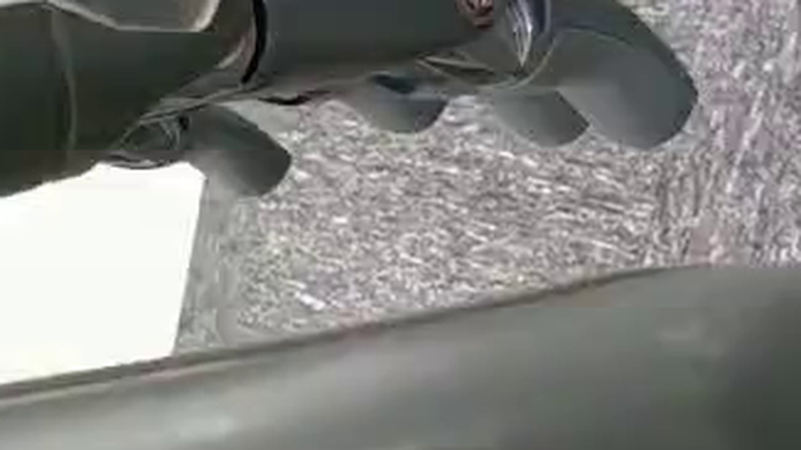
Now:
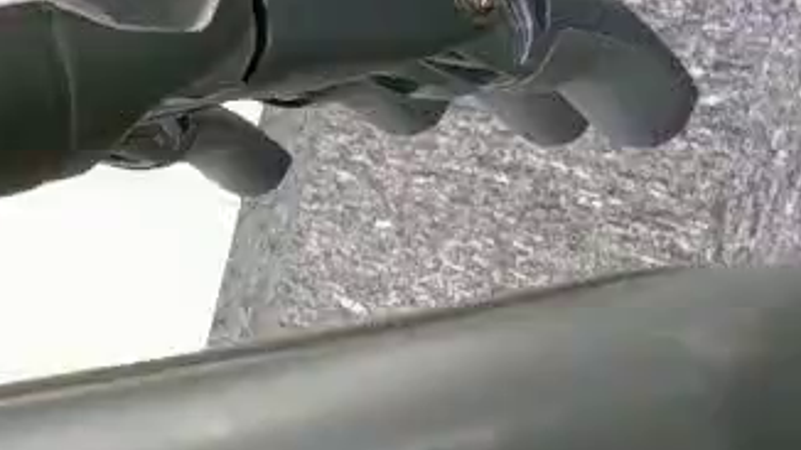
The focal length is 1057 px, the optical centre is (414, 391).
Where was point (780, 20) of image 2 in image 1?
[711, 3]
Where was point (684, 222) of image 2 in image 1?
[630, 205]
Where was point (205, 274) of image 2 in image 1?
[168, 278]
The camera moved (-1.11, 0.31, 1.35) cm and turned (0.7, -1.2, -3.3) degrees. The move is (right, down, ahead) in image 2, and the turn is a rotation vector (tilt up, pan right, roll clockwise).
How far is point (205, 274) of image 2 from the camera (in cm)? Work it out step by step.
Match in image 1: (168, 278)
Lens distortion: small
Corrected for the turn = (168, 278) rotated by (-0.7, 1.2, 3.3) degrees = (198, 278)
Disparity in x = 198 − 205 = -7 px, too small to triangulate
Depth ≈ 109.0 cm
